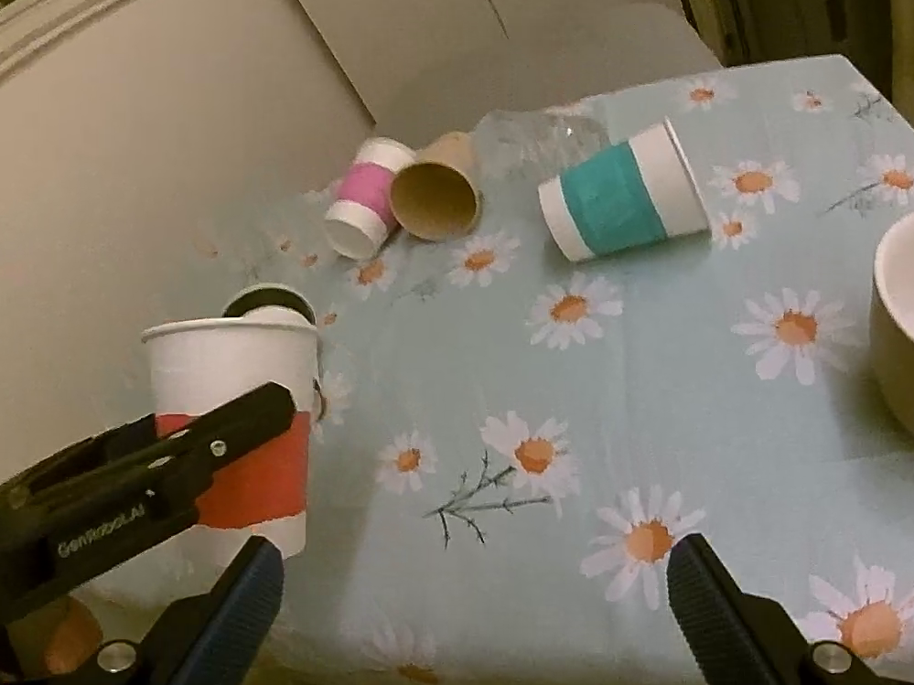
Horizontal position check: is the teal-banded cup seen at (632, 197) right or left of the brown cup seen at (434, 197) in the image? right
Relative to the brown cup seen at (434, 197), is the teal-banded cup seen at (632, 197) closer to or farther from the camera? closer
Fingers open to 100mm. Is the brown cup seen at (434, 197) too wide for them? no
